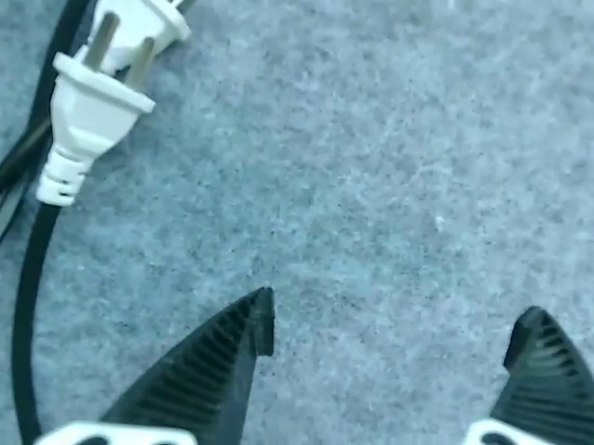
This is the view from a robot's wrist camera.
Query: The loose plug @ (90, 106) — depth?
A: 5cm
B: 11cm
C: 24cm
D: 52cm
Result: B
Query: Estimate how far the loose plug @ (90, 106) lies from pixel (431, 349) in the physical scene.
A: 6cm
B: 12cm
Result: B
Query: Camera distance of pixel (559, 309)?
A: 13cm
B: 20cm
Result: A
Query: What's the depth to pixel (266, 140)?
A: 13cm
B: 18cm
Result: A
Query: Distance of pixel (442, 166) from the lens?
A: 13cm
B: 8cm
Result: A
